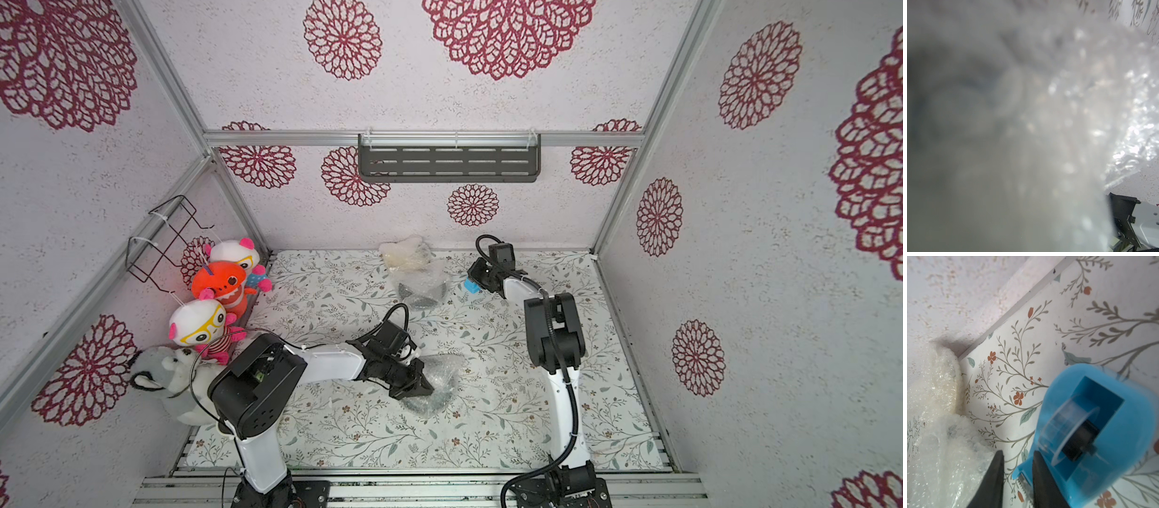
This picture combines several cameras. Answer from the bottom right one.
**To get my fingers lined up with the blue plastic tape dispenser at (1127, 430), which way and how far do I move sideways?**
48 millimeters right to line up with the blue plastic tape dispenser at (1127, 430).

